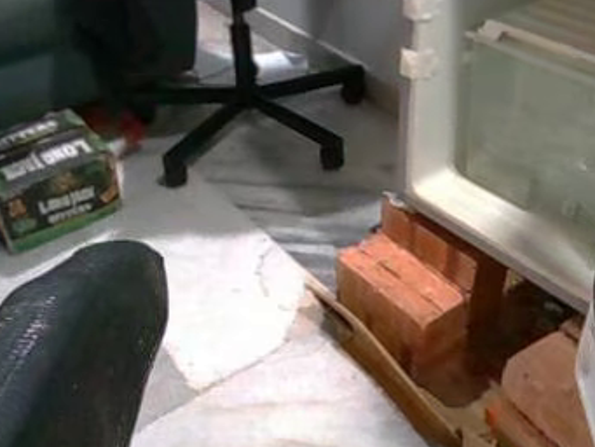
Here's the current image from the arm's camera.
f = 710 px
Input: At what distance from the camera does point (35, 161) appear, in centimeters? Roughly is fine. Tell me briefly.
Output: Relative to the camera, point (35, 161) sits at a depth of 134 centimeters.
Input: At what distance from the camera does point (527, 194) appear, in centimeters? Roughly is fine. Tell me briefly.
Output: Relative to the camera, point (527, 194) sits at a depth of 96 centimeters.
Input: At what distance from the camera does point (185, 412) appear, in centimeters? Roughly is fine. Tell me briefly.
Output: Relative to the camera, point (185, 412) sits at a depth of 103 centimeters.
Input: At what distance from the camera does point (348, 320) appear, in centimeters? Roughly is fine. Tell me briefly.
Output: Relative to the camera, point (348, 320) sits at a depth of 109 centimeters.
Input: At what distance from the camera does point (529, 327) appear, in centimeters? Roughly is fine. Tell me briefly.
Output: Relative to the camera, point (529, 327) sits at a depth of 109 centimeters.
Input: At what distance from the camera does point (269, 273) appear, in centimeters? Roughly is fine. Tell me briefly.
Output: Relative to the camera, point (269, 273) sits at a depth of 127 centimeters.
